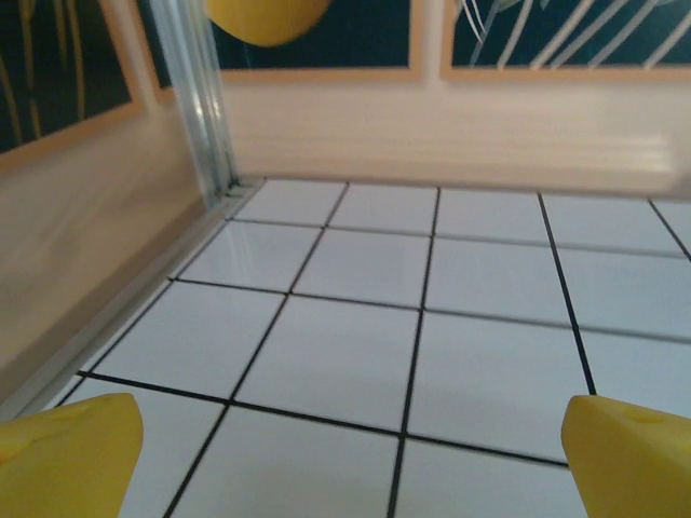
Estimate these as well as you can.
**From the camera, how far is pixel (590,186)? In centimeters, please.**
44.6 centimeters

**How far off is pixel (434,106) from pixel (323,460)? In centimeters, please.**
36.7 centimeters

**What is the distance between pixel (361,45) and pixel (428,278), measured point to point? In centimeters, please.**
26.1 centimeters

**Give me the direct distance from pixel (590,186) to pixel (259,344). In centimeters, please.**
38.0 centimeters

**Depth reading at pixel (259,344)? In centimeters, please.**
28.2 centimeters

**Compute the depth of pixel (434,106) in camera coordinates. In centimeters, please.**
44.7 centimeters

